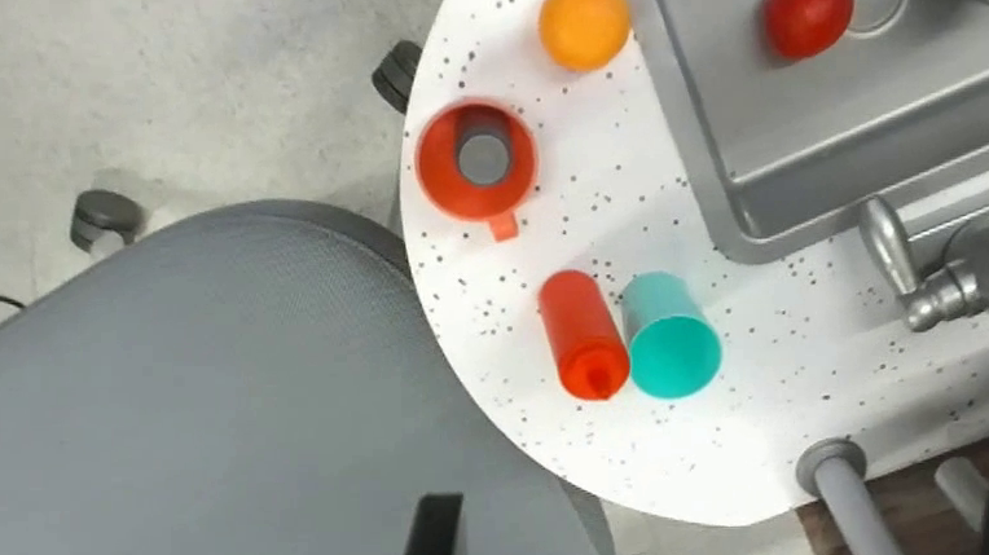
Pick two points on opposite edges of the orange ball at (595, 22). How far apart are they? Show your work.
Physical span ≈ 4.2 cm
Opposite edges: (537, 22), (631, 22)
Span in the image = 631 - 537 = 94 px
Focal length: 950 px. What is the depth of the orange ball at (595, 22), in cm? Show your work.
Depth = focal length * physical span / span in the image = 950 * 4.2 / 94 = 42.4 cm
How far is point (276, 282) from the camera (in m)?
0.61
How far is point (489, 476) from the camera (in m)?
0.69
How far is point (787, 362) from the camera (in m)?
0.54
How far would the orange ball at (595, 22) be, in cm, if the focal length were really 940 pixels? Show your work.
Depth = focal length * physical span / span in the image = 940 * 4.2 / 94 = 42.0 cm
